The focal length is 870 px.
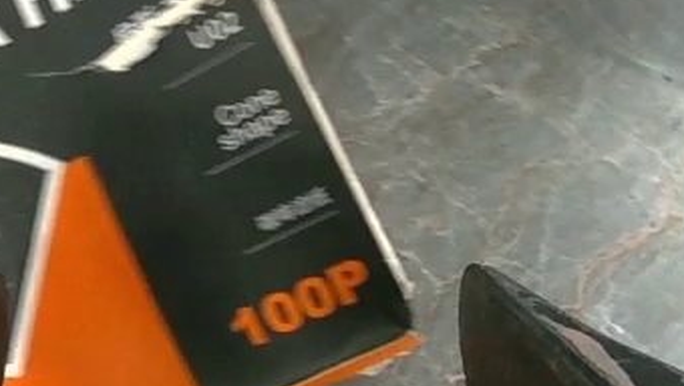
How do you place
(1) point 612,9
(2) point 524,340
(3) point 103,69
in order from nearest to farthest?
(2) point 524,340 < (3) point 103,69 < (1) point 612,9

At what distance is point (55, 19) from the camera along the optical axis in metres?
0.153

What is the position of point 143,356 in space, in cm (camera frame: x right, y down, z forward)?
(-3.6, 3.0, 15.5)

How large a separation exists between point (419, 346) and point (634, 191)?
2.38 inches

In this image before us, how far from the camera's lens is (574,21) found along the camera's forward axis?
0.672 ft

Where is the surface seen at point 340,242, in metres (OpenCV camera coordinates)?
(-0.001, 0.008, 0.152)

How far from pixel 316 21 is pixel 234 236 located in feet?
0.245

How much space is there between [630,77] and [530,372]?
10.9cm

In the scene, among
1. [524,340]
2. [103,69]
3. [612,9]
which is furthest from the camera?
[612,9]

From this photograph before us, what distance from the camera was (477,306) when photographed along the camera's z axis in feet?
0.465

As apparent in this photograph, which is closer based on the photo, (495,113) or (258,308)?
(258,308)

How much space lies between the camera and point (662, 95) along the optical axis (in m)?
0.205

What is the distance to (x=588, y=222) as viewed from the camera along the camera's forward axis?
0.679 ft

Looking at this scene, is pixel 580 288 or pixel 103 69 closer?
pixel 103 69

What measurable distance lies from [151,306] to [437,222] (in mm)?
79

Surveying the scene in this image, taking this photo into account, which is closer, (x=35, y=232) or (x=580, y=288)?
(x=35, y=232)

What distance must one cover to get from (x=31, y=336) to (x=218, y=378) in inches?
1.41

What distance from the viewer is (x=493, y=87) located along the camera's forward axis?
0.677ft

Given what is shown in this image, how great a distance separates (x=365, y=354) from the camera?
155mm

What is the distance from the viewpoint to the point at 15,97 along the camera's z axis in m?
0.154

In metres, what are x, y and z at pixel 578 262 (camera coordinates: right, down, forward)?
(0.053, 0.016, 0.208)

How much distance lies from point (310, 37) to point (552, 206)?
0.225 ft

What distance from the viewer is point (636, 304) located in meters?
0.207
